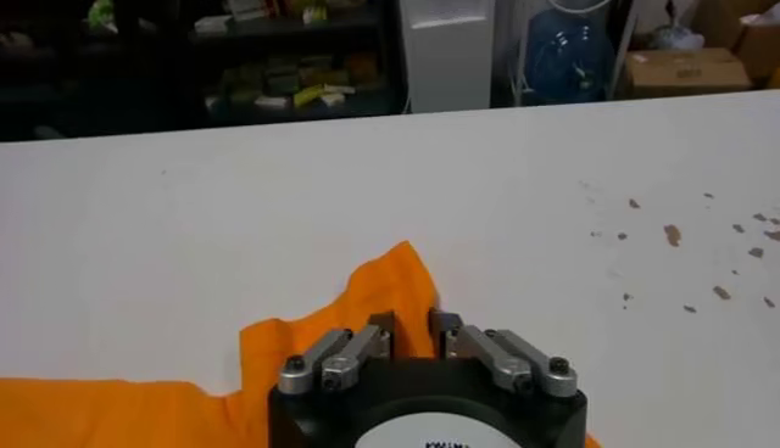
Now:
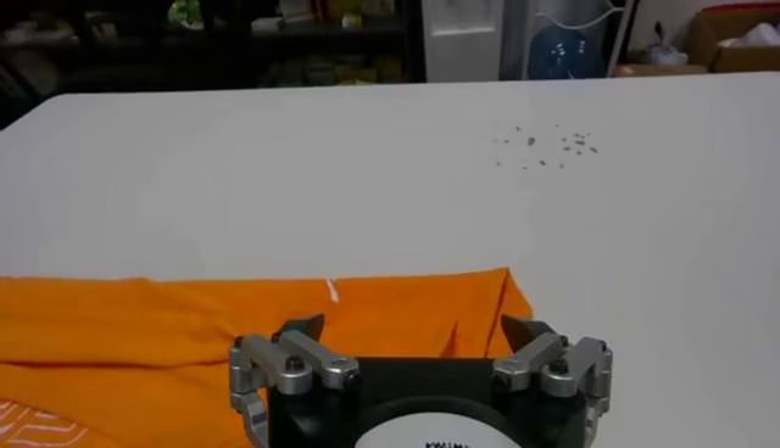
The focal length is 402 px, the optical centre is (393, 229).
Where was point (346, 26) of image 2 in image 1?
[309, 21]
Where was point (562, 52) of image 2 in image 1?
[563, 42]
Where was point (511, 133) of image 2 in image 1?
[623, 214]
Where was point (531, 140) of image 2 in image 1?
[670, 230]
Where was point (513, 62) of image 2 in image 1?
[508, 50]
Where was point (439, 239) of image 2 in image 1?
out of view
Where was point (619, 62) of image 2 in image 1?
[630, 50]
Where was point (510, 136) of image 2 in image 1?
[624, 222]
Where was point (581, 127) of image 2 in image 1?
[756, 195]
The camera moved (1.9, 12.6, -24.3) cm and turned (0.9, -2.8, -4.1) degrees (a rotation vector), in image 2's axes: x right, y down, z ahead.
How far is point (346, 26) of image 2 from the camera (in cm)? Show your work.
In image 1: (309, 21)
Lens distortion: small
Without the rotation = (309, 21) rotated by (-0.9, 2.8, 4.1) degrees = (344, 26)
Disparity in x = 344 - 346 = -2 px, too small to triangulate
Estimated depth ≈ 164.7 cm
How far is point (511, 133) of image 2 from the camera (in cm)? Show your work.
In image 1: (623, 214)
Lens distortion: small
Without the rotation = (623, 214) rotated by (-0.9, 2.8, 4.1) degrees = (650, 238)
Disparity in x = 650 - 511 = 139 px
Pixels from centre = 650 - 393 = 257 px
Depth = (focal length × move right - pixels from centre × move ahead) / disparity = (402 × 1.9 - 257 × (-24.3)) / 139 = (763.8 - (-6245.1)) / 139 = 7008.9 / 139 = 50.4 cm
